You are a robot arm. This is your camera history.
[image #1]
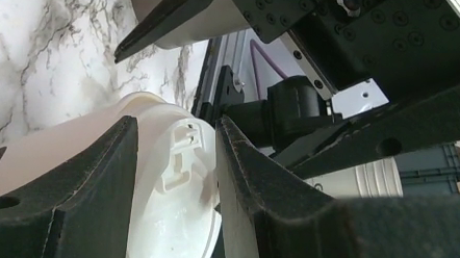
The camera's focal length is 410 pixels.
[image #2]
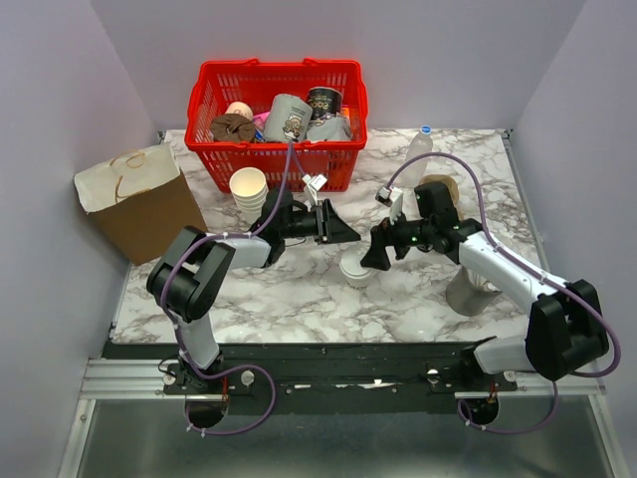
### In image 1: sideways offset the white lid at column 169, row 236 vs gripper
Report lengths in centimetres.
0.3cm to the left

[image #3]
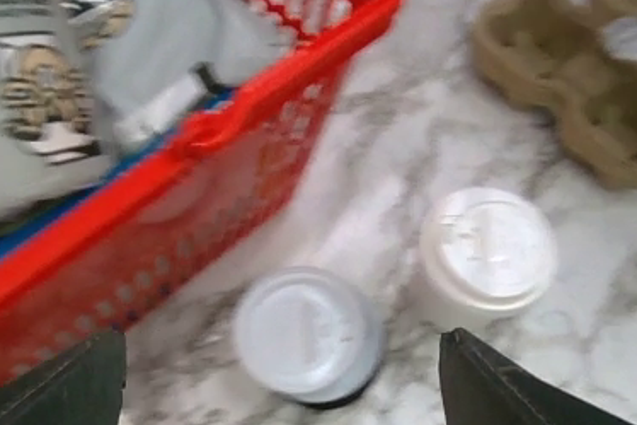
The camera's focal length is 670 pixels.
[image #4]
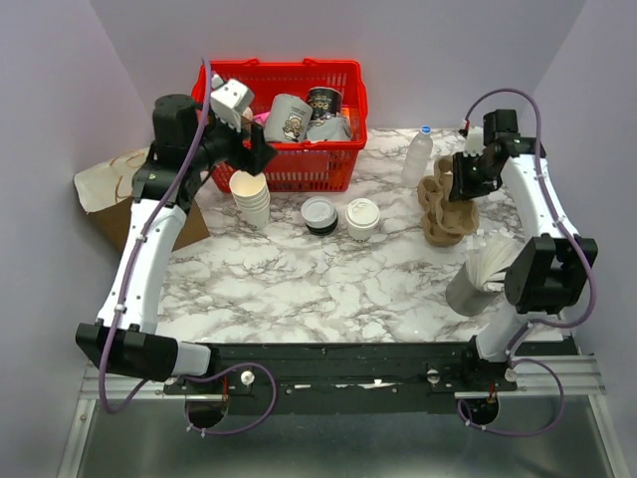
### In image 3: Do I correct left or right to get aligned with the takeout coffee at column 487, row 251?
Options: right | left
right

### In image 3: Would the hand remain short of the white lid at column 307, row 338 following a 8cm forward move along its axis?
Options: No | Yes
Yes

